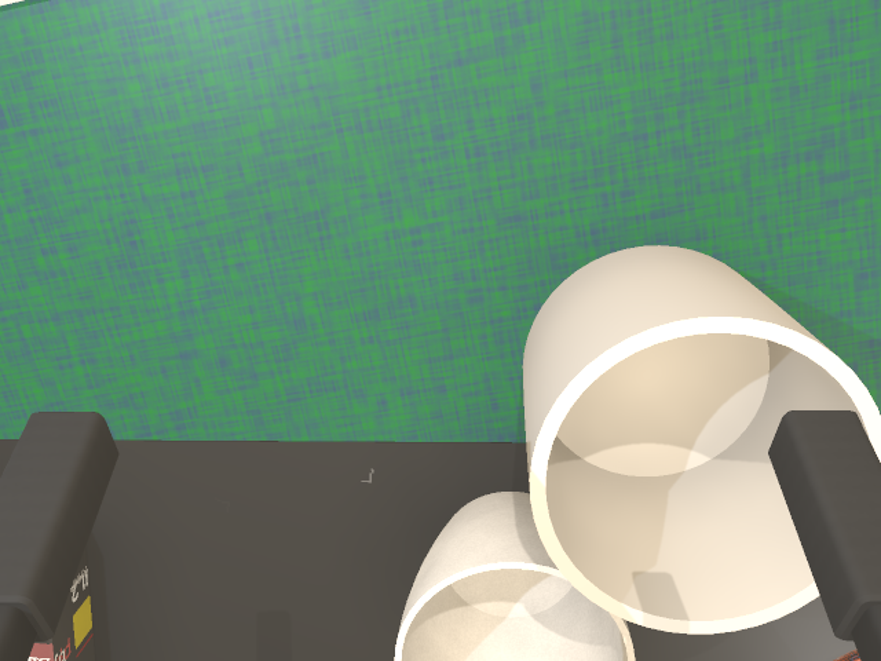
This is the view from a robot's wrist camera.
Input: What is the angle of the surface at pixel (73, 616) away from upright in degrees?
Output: 0 degrees
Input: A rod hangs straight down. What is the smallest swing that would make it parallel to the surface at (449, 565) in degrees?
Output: 3 degrees
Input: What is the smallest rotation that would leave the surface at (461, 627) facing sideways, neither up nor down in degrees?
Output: 13 degrees
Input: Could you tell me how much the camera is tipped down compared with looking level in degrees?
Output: 72 degrees
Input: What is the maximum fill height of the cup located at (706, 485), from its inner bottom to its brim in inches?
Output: 3.0 inches
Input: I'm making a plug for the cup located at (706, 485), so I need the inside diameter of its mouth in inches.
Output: 2.9 inches
